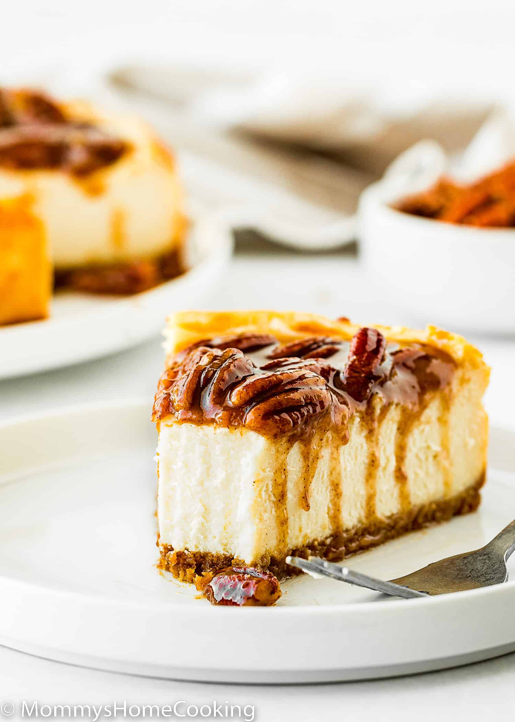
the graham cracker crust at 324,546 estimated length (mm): 110
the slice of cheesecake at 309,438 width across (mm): 83
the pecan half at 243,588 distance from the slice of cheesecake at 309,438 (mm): 55
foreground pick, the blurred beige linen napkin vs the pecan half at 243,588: pecan half
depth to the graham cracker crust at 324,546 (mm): 482
